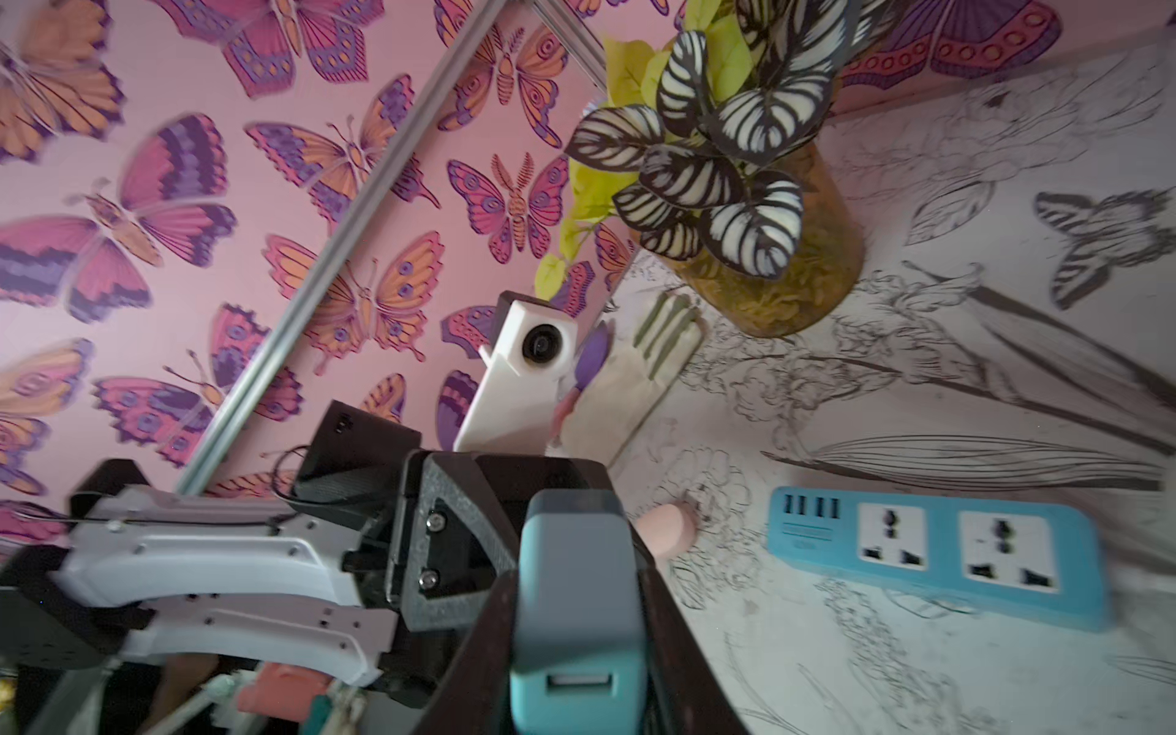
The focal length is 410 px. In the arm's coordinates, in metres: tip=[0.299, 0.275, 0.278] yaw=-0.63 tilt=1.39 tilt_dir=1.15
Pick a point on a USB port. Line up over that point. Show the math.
USB port: at (575, 681)
Spot straight below the gripper: (580, 596)
Gap right in the picture ≈ 0.008 m
Gap up in the picture ≈ -0.018 m
Picture right, in the arm's axes = (cos(yaw), sin(yaw)) = (cos(-0.63), sin(-0.63)) = (0.808, -0.589)
Picture up, in the arm's axes = (-sin(yaw), cos(yaw)) = (0.589, 0.808)
Move = gap right · picture right + gap up · picture up = 0.008 · (0.808, -0.589) + (-0.018) · (0.589, 0.808) = (-0.004, -0.019) m
New position = tip + move = (0.299, 0.275) + (-0.004, -0.019) = (0.295, 0.256) m
Length of the move = √((-0.004)² + (-0.019)²) = 0.019 m
Lined up before the move (within 0.02 m)? 0.019 < 0.02, so yes
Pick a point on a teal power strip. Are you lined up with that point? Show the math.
Teal power strip: at (936, 560)
Spot straight below the gripper: (580, 596)
Gap right in the picture ≈ 0.040 m
Gap up in the picture ≈ 0.066 m
Picture right, in the arm's axes = (cos(yaw), sin(yaw)) = (cos(-0.63), sin(-0.63)) = (0.808, -0.589)
Picture up, in the arm's axes = (-sin(yaw), cos(yaw)) = (0.589, 0.808)
Move = gap right · picture right + gap up · picture up = 0.040 · (0.808, -0.589) + 0.066 · (0.589, 0.808) = (0.071, 0.030) m
New position = tip + move = (0.299, 0.275) + (0.071, 0.030) = (0.370, 0.305) m
Length of the move = √(0.071² + 0.030²) = 0.077 m
Lined up (within 0.02 m)? 0.077 ≥ 0.02, so no
